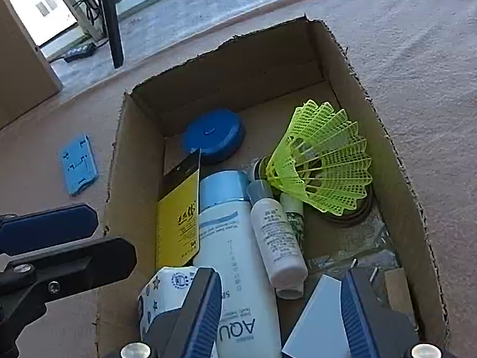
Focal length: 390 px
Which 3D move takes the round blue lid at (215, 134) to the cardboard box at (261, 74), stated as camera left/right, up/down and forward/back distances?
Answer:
right: 35mm / up: 50mm / forward: 11mm
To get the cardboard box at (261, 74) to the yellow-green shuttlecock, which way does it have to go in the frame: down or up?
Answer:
down
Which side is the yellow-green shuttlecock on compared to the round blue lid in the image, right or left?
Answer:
right
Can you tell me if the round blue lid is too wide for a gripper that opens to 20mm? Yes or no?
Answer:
yes
